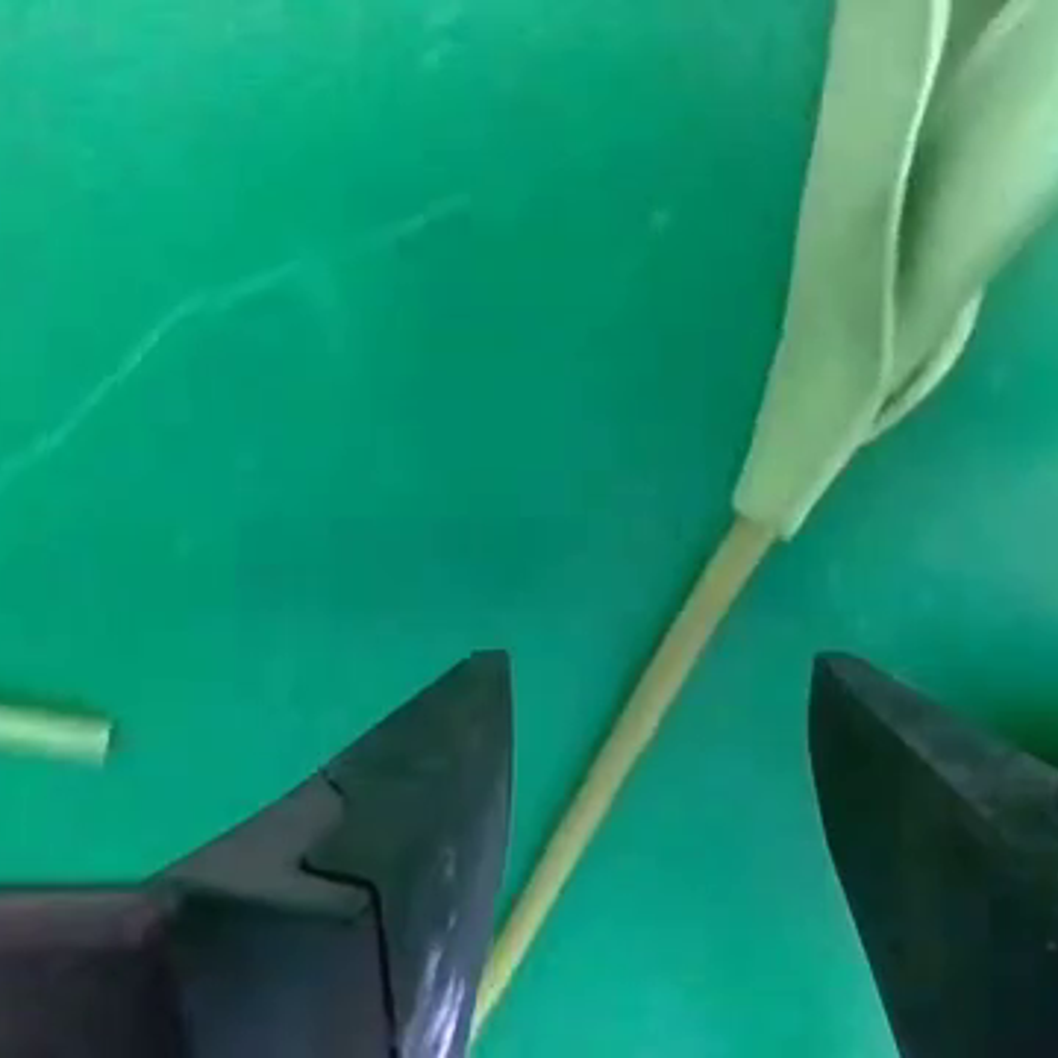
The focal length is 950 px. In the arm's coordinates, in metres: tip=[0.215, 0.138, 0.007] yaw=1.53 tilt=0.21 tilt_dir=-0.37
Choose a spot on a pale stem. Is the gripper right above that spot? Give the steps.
Pale stem: pixel (624, 747)
Where the gripper would land: (669, 648)
Gap right in the image ≈ -0.005 m
Gap up in the image ≈ -0.016 m
Image right, in the arm's axes = (cos(yaw), sin(yaw)) = (cos(1.53), sin(1.53)) = (0.041, 0.999)
Image up, in the arm's axes = (-sin(yaw), cos(yaw)) = (-0.999, 0.041)
Move = gap right × image right + gap up × image up = -0.005 × (0.041, 0.999) + (-0.016) × (-0.999, 0.041) = (0.016, -0.006) m
Goal = tip + move = (0.215, 0.138) + (0.016, -0.006) = (0.231, 0.132) m
Length of the move = √(0.016² + (-0.006)²) = 0.017 m
Lined up (within 0.02 m)? 0.017 < 0.02, so yes
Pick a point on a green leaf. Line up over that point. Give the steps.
Green leaf: pixel (915, 204)
Where the gripper would land: (669, 648)
Gap right in the image ≈ 0.020 m
Gap up in the image ≈ 0.054 m
Image right, in the arm's axes = (cos(yaw), sin(yaw)) = (cos(1.53), sin(1.53)) = (0.041, 0.999)
Image up, in the arm's axes = (-sin(yaw), cos(yaw)) = (-0.999, 0.041)
Move = gap right × image right + gap up × image up = 0.020 × (0.041, 0.999) + 0.054 × (-0.999, 0.041) = (-0.053, 0.022) m
Goal = tip + move = (0.215, 0.138) + (-0.053, 0.022) = (0.162, 0.160) m
Length of the move = √((-0.053)² + 0.022²) = 0.057 m
Already lined up (within 0.02 m)? 0.057 ≥ 0.02, so no
